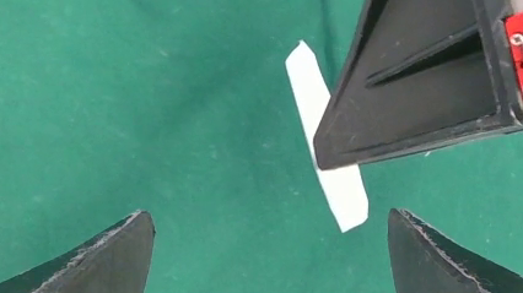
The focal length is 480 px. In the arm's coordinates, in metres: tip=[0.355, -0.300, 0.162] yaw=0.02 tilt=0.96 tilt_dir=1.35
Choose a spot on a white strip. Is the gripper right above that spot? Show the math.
White strip: pixel (343, 184)
Where the gripper would land: (201, 197)
Gap right in the picture ≈ 0.094 m
Gap up in the picture ≈ 0.008 m
Picture right, in the arm's axes = (cos(yaw), sin(yaw)) = (cos(0.02), sin(0.02)) = (1.000, 0.020)
Picture up, in the arm's axes = (-sin(yaw), cos(yaw)) = (-0.020, 1.000)
Move = gap right · picture right + gap up · picture up = 0.094 · (1.000, 0.020) + 0.008 · (-0.020, 1.000) = (0.094, 0.010) m
Goal = tip + move = (0.355, -0.300) + (0.094, 0.010) = (0.449, -0.290) m
Length of the move = √(0.094² + 0.010²) = 0.095 m
Lined up (within 0.02 m)? 0.095 ≥ 0.02, so no
